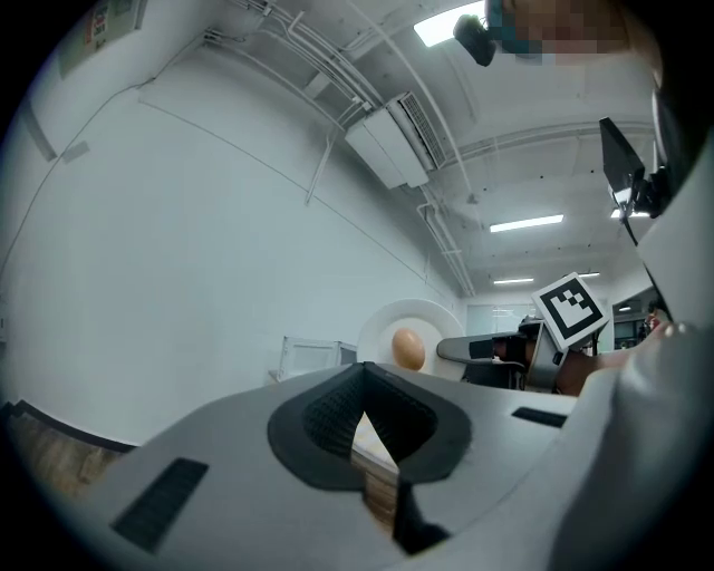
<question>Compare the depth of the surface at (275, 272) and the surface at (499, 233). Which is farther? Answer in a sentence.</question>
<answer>For the surface at (275, 272) versus the surface at (499, 233), the deeper object is the surface at (499, 233).</answer>
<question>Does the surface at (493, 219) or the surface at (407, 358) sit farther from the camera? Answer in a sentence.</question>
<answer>In this photo, of the surface at (493, 219) and the surface at (407, 358), the more distant one is the surface at (493, 219).</answer>
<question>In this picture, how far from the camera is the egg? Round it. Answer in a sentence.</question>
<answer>Seen from the camera, the egg lies at a depth of 0.20 m.</answer>
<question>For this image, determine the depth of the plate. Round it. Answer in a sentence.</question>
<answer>Seen from the camera, the plate lies at a depth of 0.23 m.</answer>
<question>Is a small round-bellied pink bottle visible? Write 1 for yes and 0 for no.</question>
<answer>0</answer>
